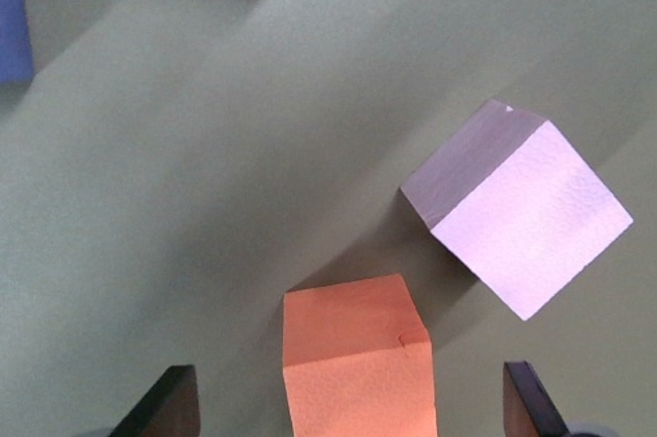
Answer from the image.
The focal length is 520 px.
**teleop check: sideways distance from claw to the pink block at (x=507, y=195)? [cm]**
Right: 5.6 cm

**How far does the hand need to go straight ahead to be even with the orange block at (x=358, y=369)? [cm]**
3.7 cm

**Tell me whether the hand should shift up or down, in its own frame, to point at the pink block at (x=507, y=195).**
Up

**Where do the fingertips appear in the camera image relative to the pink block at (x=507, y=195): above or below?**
Below

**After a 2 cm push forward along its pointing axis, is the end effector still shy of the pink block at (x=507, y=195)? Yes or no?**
Yes

